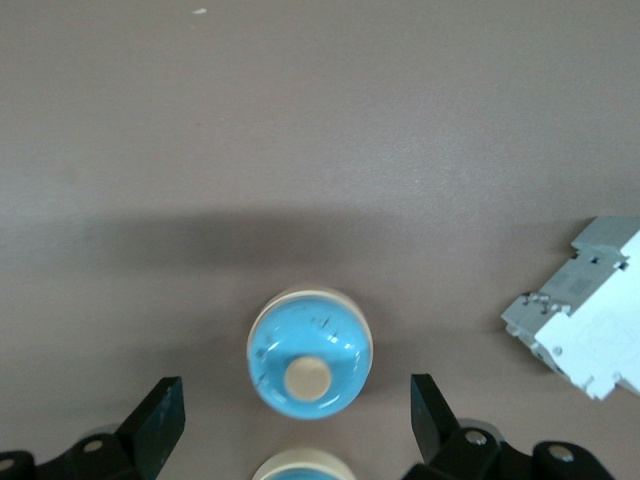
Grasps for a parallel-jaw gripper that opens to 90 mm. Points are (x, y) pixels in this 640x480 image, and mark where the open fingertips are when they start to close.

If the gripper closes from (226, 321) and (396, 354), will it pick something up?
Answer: Yes

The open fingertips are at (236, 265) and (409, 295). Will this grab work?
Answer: No

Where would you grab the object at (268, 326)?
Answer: [[231, 333], [389, 354]]

